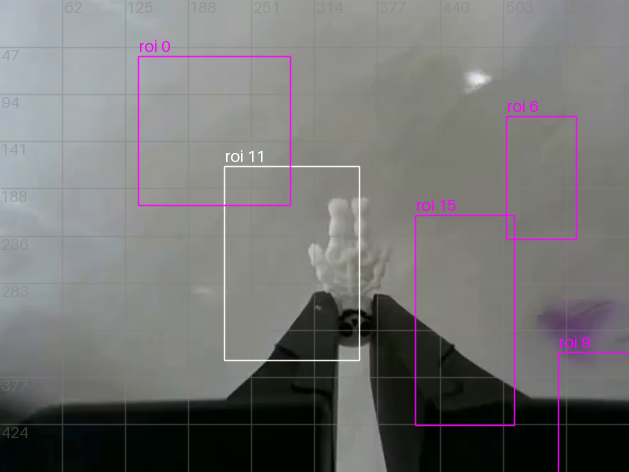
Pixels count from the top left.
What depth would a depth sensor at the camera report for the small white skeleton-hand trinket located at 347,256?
about 11.8 centimeters
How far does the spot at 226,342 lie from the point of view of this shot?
about 18.8 centimeters
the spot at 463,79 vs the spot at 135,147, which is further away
the spot at 135,147
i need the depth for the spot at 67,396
about 21.8 centimeters
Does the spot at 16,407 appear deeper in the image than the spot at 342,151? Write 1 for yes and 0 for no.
1
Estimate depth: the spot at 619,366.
about 15.5 centimeters
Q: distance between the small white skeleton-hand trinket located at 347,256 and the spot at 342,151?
about 5.0 centimeters
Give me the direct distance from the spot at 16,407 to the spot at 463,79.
about 26.9 centimeters
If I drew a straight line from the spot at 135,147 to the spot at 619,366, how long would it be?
about 20.3 centimeters
